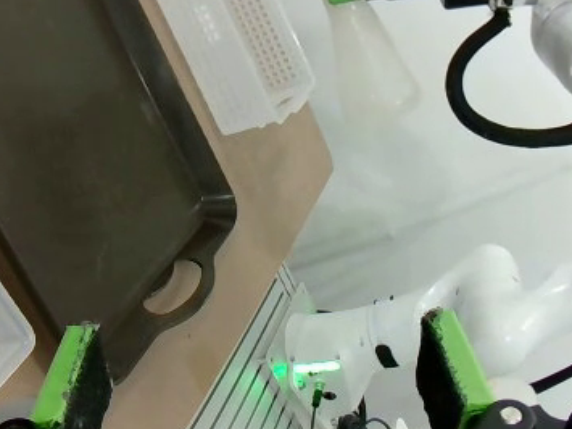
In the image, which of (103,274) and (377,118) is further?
(377,118)

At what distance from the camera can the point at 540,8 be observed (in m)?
0.572

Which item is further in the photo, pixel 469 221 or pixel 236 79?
pixel 469 221

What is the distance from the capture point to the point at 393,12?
1484mm

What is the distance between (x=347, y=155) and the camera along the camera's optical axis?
1.733m

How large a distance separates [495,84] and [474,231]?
1.483 feet

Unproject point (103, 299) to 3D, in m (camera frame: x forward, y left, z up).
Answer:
(0.420, 0.135, -0.065)

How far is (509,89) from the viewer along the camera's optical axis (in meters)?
1.516

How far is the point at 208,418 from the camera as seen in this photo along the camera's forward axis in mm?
755

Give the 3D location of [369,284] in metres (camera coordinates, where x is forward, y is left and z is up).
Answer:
(1.882, -0.273, -0.229)

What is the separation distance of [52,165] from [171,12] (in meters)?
0.294

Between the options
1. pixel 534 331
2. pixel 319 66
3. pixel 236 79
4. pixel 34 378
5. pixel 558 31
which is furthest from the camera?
pixel 319 66

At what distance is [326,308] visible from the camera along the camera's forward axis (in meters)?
1.954

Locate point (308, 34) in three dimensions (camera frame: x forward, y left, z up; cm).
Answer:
(159.0, -6.8, 50.3)

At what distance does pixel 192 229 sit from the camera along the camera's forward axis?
1.838 feet

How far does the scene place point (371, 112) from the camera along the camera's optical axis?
63.9 centimetres

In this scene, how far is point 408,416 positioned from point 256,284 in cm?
105.6

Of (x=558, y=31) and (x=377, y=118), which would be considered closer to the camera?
(x=558, y=31)

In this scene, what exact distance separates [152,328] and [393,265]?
1.472 m

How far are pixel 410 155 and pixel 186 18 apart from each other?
116.3cm

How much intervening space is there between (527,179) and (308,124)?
3.005 ft

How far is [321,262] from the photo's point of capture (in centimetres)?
189.9

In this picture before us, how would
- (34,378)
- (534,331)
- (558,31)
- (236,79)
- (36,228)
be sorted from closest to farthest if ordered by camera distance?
1. (34,378)
2. (36,228)
3. (558,31)
4. (236,79)
5. (534,331)
